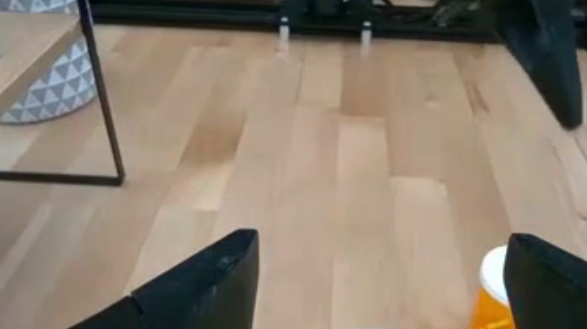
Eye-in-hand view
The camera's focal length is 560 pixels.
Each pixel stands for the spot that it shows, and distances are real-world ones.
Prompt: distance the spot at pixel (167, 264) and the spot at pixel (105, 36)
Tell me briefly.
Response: 0.434 m or so.

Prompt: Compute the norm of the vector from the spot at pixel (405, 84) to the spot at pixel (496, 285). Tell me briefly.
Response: Looks like 0.366 m.

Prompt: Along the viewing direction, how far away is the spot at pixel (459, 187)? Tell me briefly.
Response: That's 0.483 m.

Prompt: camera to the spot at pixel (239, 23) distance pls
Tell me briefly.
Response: I'd estimate 0.755 m.

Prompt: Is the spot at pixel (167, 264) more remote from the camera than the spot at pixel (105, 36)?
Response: No.

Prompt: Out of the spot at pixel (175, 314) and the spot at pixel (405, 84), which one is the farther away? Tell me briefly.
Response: It's the spot at pixel (405, 84).

